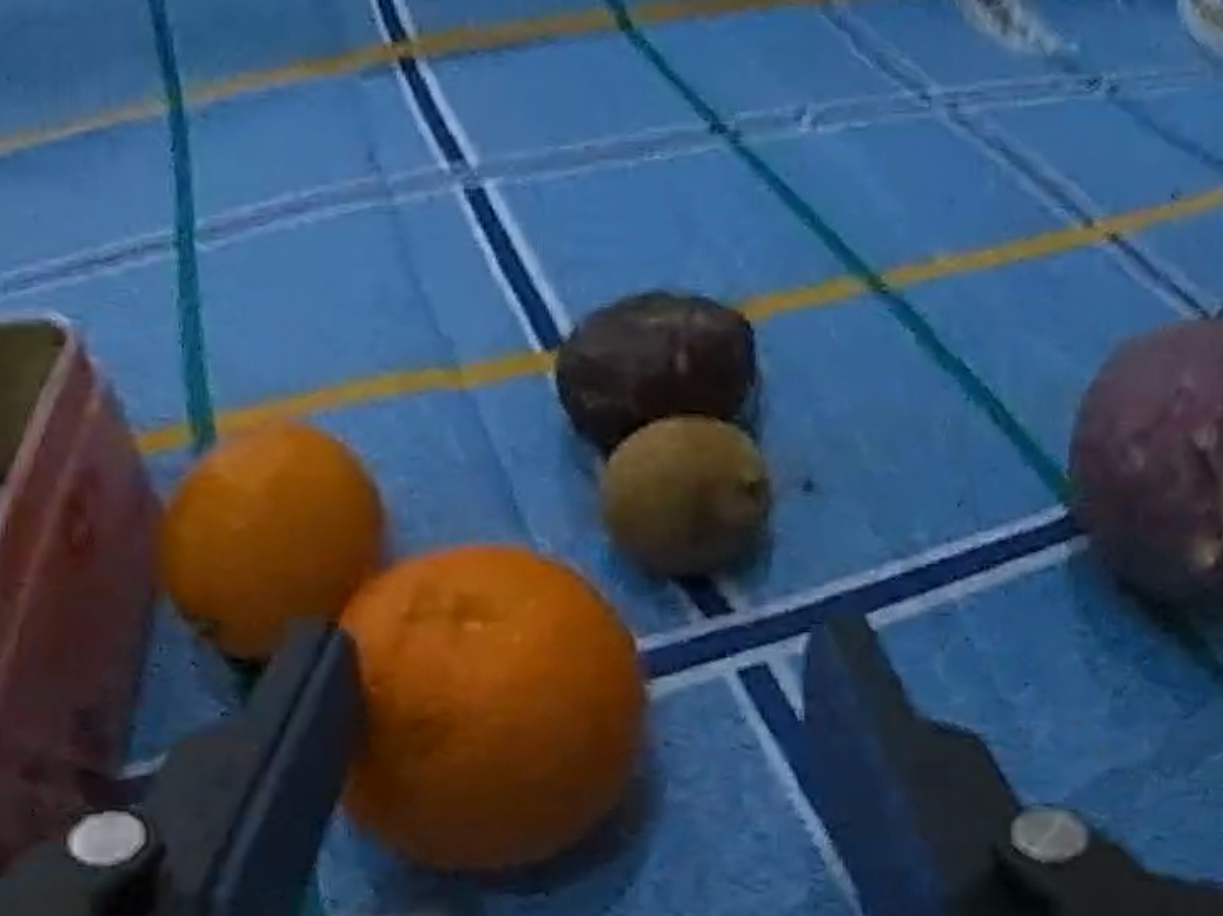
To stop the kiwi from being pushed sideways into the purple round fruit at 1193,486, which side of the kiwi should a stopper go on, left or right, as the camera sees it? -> right
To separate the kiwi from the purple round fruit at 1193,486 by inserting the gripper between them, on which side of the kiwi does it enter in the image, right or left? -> right
